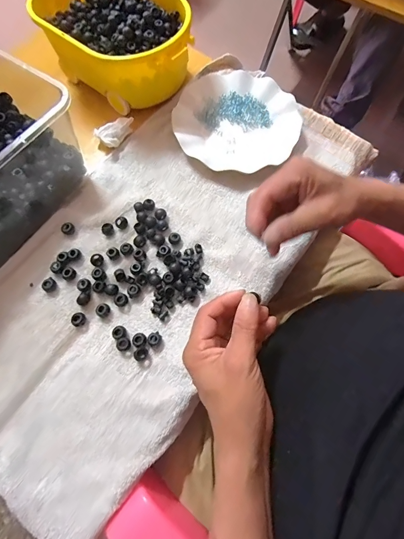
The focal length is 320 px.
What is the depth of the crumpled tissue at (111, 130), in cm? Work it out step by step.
Opposite edges: (94, 135), (133, 117)
Physical size ≈ 6.2 cm
Size in pixels = √((133 − 94)² + (135 − 117)²) = 43 px
Distance = focal length × physical size ÷ size in pixels = 320 × 6.2 ÷ 43 = 46.1 cm
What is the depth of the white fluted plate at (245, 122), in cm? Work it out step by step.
Opposite edges: (171, 122), (302, 122)
Physical size ≈ 20.0 cm
Size in pixels = 302 − 171 = 131 px
Distance = focal length × physical size ÷ size in pixels = 320 × 20.0 ÷ 131 = 48.9 cm
